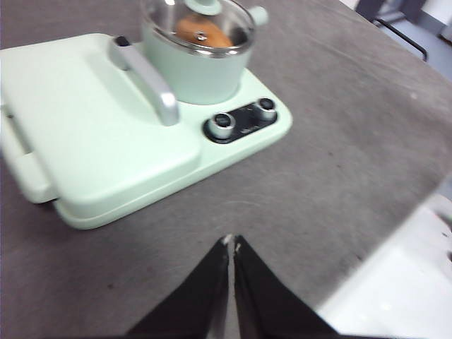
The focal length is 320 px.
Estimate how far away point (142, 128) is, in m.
0.370
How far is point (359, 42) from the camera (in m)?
0.826
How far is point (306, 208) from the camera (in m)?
0.470
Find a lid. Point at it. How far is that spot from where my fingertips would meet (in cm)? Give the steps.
Where the fingertips would meet: at (233, 246), depth ≈ 12.3 cm
Lid: at (214, 27), depth ≈ 43.7 cm
Forward = object depth − fingertip depth = 43.7 − 12.3 = 31.4 cm
Right of the fingertips ≈ -2.4 cm
Down from the fingertips ≈ -22.3 cm
Straight-line distance = √(forward² + right² + down²) = √(31.4² + (-2.4)² + (-22.3)²) = 38.6 cm
